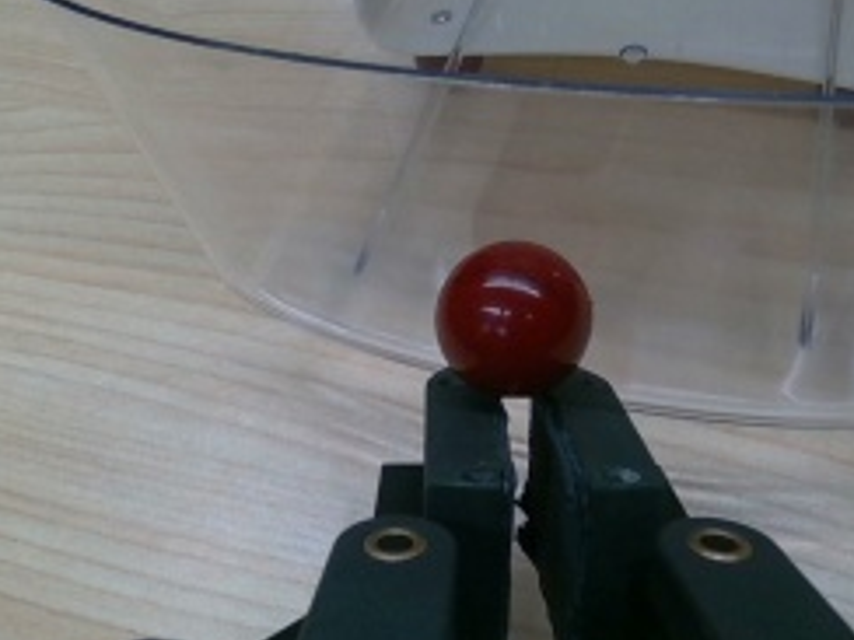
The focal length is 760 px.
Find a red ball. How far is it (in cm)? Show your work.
Position in the image: (509, 320)
Opposite edges: (435, 318), (589, 318)
Size in the image = 589 − 435 = 154 px
Actual size ≈ 1.9 cm
Distance from the camera = focal length × actual size ÷ size in the image = 760 × 1.9 ÷ 154 = 9.4 cm
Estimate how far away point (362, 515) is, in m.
0.128
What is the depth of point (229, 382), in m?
0.148
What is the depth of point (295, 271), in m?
0.163
